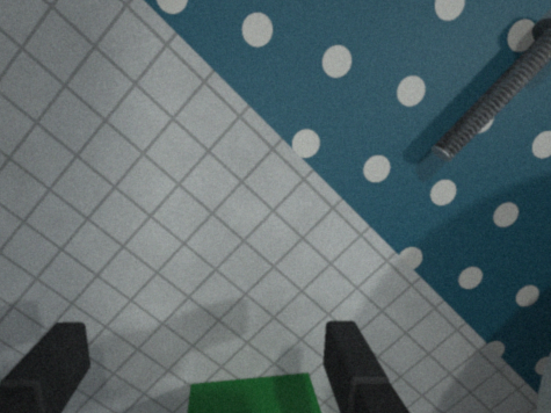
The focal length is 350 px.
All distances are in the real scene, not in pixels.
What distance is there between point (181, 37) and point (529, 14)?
116mm

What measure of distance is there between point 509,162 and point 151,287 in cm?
14.4

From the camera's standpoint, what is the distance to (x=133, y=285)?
13.0 centimetres

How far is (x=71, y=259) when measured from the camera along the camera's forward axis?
0.12m

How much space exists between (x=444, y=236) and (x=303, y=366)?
0.08m

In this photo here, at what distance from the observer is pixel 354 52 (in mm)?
121

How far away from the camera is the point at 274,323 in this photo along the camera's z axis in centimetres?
14.2

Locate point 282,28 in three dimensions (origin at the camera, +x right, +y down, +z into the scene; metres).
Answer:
(0.002, -0.057, 0.116)

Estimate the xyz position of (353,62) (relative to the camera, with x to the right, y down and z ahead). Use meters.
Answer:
(0.026, -0.048, 0.122)

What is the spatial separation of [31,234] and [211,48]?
0.09 meters

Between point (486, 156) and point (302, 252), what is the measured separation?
0.252 feet

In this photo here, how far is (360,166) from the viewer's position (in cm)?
13.1

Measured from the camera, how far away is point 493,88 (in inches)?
4.84

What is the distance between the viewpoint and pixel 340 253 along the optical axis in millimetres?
138

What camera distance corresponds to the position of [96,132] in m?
0.12

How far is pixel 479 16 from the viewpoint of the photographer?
0.408ft

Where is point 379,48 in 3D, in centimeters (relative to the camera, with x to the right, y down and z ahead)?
(3.4, -5.2, 12.2)
